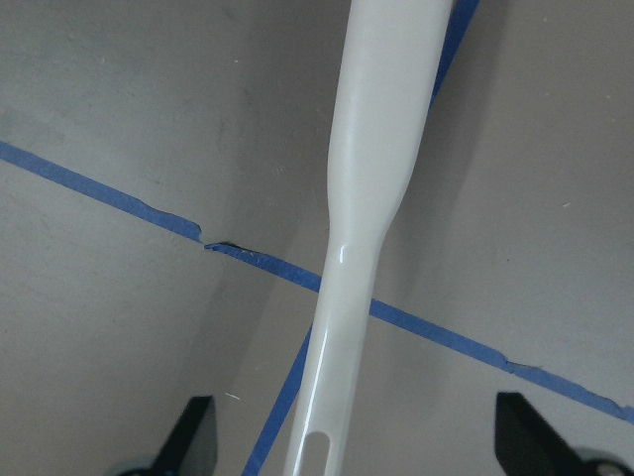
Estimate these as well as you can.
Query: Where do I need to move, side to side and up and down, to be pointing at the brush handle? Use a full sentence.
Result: To face the brush handle head-on, the hand should translate 0.7 inches right and 5.3 inches up.
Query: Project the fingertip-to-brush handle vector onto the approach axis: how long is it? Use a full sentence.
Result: The along-axis distance from the fingertips to the brush handle works out to 1.3 inches.
